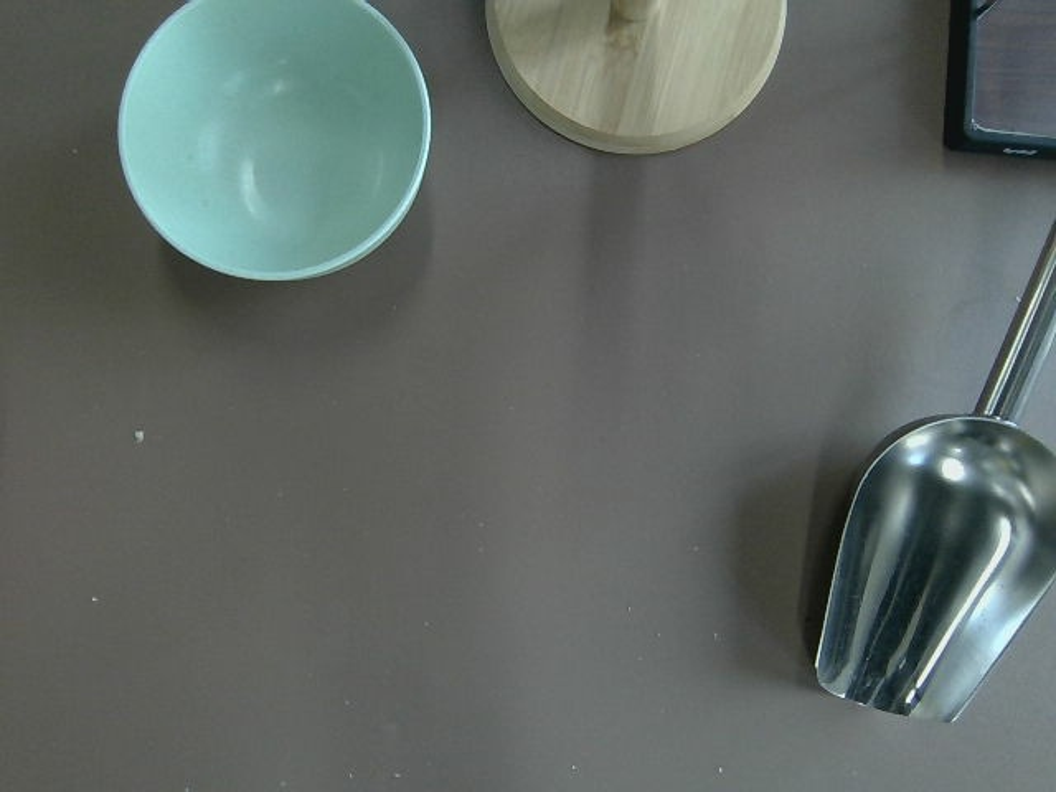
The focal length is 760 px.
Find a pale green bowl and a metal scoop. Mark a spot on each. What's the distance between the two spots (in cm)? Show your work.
Pale green bowl: pixel (271, 132), depth ≈ 37.3 cm
Metal scoop: pixel (931, 578), depth ≈ 34.2 cm
Difference in the image plane ≈ 37.2 cm
Depth difference = 37.3 − 34.2 = 3.1 cm
Total distance = √(difference in the image plane² + depth difference²) = √(37.2² + 3.1²) = 37.3 cm
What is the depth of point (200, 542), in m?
0.374
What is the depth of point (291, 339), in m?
0.381
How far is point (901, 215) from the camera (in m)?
0.387
